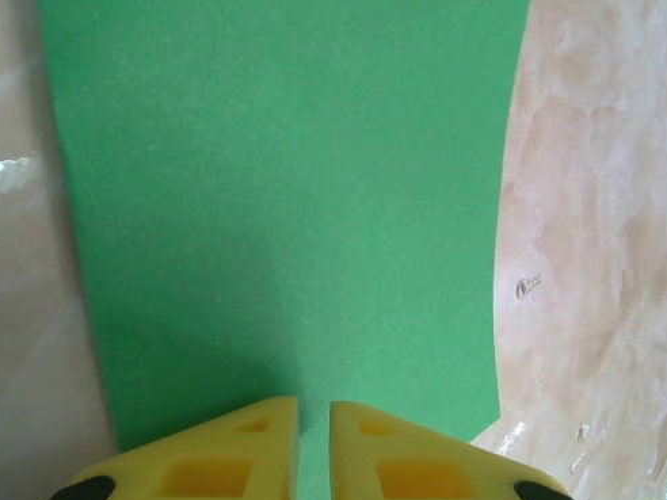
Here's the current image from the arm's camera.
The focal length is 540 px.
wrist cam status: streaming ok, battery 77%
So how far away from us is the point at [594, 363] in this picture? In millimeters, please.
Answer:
191 mm
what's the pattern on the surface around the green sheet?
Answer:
It has a mottled, marble-like pattern in pale pink and beige.
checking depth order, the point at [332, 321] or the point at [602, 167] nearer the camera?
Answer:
The point at [332, 321]
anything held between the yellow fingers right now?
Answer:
No, the gap between the fingers looks empty.
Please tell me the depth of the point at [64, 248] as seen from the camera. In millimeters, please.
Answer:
68 mm
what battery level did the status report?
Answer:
77%
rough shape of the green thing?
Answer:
Roughly rectangular, with slightly curved sides
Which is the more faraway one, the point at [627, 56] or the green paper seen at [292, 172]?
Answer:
The point at [627, 56]
